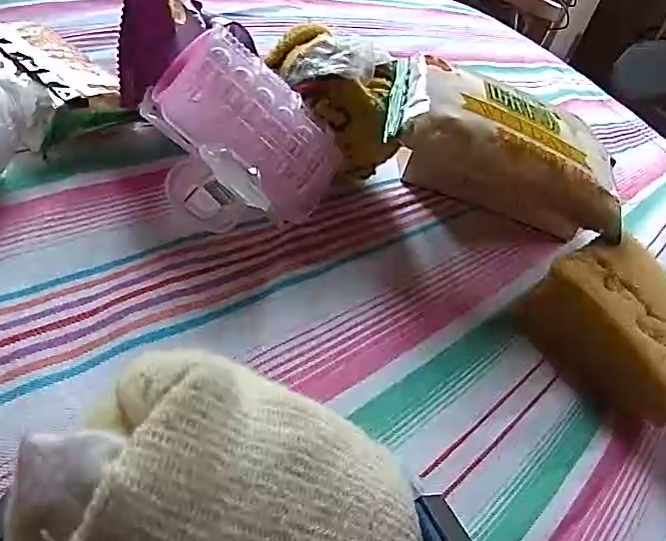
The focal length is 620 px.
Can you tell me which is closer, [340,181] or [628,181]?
[340,181]

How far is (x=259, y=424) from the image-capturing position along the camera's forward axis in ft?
0.31

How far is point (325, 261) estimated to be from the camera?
0.21 metres

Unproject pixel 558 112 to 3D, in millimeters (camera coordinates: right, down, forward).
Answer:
(104, -73, 260)

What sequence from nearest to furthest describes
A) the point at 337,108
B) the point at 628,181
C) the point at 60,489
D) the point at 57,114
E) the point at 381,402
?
the point at 60,489 < the point at 381,402 < the point at 57,114 < the point at 337,108 < the point at 628,181

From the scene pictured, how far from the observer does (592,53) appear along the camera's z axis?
8.035ft

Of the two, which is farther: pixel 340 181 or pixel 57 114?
pixel 340 181

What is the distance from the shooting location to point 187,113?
180 mm

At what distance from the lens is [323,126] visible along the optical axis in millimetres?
214

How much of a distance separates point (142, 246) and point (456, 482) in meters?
0.12

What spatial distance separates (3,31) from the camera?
235mm

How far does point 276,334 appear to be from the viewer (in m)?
0.17

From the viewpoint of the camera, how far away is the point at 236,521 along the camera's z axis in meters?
0.08

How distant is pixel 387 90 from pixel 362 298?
9.0 cm

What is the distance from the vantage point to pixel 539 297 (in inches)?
8.67

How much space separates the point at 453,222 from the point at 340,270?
0.08 m

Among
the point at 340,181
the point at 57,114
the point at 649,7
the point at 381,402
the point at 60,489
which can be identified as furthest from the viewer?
the point at 649,7

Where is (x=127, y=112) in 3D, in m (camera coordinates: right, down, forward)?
(-0.076, -0.062, 0.218)

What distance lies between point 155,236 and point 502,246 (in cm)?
15.6

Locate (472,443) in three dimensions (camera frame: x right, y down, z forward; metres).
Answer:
(0.042, 0.049, 0.171)

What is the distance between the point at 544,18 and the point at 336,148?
1.75 m

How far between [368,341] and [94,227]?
0.307 ft
